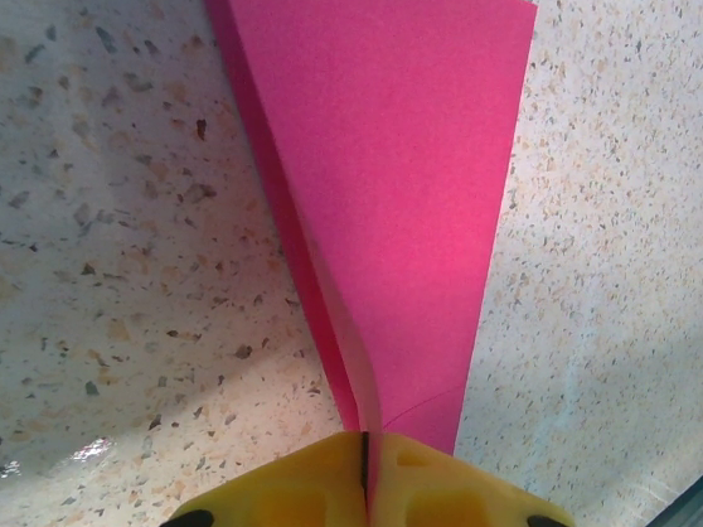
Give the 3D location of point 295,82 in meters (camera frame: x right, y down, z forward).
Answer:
(-0.011, -0.037, 0.102)

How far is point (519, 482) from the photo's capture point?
8.22 inches

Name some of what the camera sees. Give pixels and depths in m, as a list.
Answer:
- folded pink paper sheet (388, 165): 0.122 m

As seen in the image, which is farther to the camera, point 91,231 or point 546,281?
point 546,281

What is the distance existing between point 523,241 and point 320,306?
8.4cm

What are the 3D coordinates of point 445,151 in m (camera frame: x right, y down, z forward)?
(0.025, -0.030, 0.133)

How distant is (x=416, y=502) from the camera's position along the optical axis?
67 mm

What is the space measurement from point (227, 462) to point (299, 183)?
0.067 m

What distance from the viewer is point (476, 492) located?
2.61 inches

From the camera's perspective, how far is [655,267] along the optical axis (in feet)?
0.804

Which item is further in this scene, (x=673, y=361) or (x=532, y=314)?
(x=673, y=361)

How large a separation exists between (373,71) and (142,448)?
9.6 cm

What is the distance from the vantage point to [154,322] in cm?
9.7

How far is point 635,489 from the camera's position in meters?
0.315

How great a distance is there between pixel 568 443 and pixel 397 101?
19.2cm

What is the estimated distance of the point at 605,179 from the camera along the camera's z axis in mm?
191

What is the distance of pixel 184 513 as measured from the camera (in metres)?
0.061

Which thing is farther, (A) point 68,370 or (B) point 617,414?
(B) point 617,414
